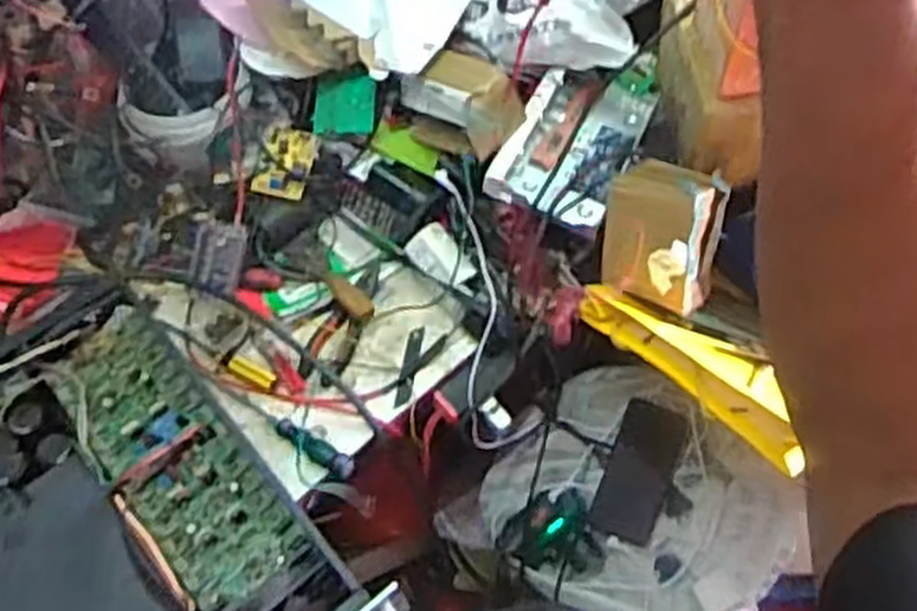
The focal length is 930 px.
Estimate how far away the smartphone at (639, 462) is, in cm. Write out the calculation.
Edges: (667, 407), (619, 540)
Physical size across the line of sight: about 16.7 cm
Apparent size = sqrt((667 - 619)^2 + (540 - 407)^2) = 141 px
Depth = focal length * physical size / apparent size = 930 * 16.7 / 141 = 110.1 cm
